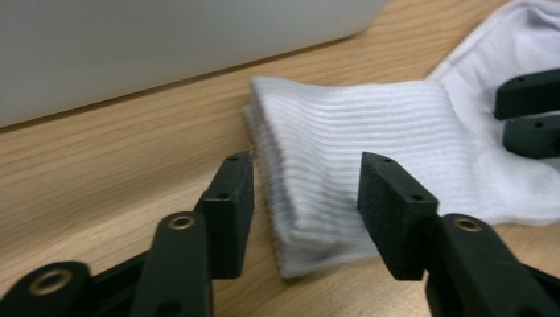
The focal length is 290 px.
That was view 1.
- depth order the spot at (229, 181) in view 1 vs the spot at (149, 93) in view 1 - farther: the spot at (149, 93) in view 1
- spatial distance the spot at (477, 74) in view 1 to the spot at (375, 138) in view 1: 5 inches
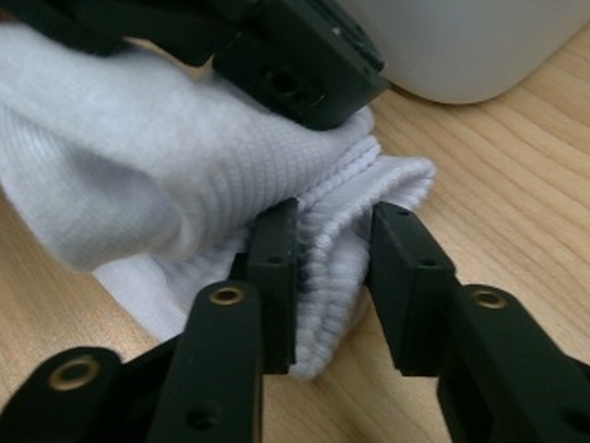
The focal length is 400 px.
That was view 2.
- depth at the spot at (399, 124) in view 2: 6 inches
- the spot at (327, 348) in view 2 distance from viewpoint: 4 inches
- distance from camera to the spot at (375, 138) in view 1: 7 inches
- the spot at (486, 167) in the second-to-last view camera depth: 8 inches
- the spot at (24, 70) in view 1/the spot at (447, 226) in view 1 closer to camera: the spot at (447, 226) in view 1
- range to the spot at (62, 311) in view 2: 5 inches
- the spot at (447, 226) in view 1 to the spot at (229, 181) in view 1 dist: 2 inches
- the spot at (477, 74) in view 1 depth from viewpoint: 10 inches
